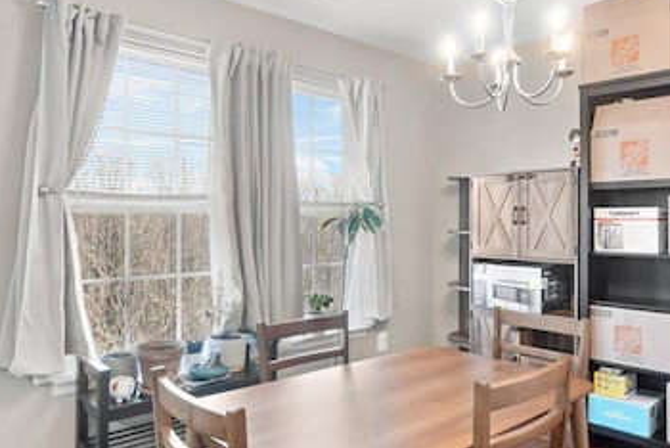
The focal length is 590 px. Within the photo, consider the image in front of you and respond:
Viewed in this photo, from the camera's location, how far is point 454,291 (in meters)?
4.41

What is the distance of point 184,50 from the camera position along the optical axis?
321 centimetres

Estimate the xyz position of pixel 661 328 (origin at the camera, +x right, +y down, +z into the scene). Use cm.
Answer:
(169, 54, 295)

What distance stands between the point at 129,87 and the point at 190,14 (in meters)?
0.52

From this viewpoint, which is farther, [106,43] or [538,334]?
[538,334]

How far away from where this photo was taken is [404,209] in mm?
4329

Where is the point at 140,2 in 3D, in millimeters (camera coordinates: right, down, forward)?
(-945, -1071, 3063)

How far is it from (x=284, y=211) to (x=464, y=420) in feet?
6.58

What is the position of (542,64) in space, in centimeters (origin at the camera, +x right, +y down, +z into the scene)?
(136, -103, 391)

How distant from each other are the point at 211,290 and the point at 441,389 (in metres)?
1.66

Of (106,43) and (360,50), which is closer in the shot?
(106,43)

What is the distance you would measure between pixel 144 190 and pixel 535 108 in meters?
2.53

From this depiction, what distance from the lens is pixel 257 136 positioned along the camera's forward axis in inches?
130

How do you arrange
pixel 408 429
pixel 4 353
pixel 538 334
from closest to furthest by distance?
1. pixel 408 429
2. pixel 4 353
3. pixel 538 334

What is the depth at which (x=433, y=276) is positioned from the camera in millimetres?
4511

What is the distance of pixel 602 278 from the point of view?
3.41 m

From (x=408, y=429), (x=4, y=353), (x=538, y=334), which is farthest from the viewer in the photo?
(x=538, y=334)

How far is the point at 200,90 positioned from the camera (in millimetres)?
3278

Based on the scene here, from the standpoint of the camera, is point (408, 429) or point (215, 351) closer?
point (408, 429)

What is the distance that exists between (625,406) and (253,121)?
2.54 meters

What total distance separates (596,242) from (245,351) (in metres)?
2.03

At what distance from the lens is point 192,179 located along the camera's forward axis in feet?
10.6

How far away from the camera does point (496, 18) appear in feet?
11.7
